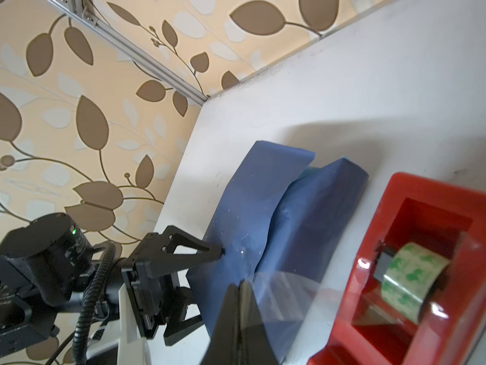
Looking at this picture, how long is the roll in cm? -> 3.8 cm
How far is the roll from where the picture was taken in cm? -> 11.3 cm
